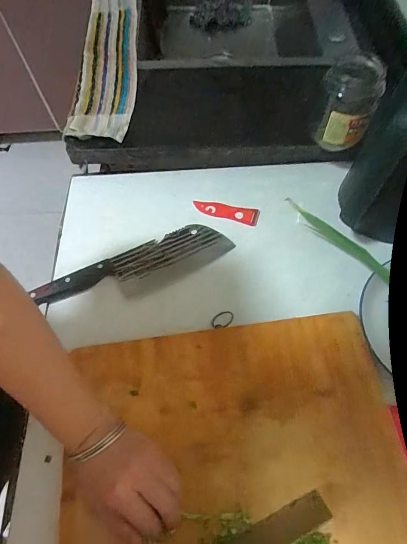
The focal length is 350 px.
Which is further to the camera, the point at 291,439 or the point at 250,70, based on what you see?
the point at 250,70

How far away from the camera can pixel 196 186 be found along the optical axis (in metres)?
0.592

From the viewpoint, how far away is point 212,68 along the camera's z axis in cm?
63.0

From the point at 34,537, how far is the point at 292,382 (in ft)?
1.099

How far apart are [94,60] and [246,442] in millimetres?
700

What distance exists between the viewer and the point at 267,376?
16.78 inches

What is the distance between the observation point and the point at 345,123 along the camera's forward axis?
48.1 centimetres

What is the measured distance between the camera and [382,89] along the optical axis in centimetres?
45.6

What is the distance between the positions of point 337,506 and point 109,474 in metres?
0.234

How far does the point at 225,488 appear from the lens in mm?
375

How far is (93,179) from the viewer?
0.614m

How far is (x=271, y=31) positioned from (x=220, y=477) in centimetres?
115.7

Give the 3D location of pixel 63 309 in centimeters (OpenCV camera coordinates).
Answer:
(-19.9, 5.4, 50.2)

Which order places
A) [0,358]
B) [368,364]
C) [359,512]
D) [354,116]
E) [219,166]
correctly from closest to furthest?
[0,358], [359,512], [368,364], [354,116], [219,166]

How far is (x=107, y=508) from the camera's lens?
1.078 feet

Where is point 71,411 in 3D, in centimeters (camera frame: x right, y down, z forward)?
(-12.8, 13.5, 34.3)

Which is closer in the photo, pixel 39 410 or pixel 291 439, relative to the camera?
pixel 39 410

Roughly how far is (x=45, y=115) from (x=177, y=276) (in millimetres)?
1342

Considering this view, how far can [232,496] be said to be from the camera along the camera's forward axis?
37.1 centimetres

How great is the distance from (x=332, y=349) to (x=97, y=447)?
0.285 metres

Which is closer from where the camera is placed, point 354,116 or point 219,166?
point 354,116

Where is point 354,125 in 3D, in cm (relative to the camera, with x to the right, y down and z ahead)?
(20.7, -20.1, 48.5)

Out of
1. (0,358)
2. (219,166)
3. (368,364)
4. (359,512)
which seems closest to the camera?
(0,358)
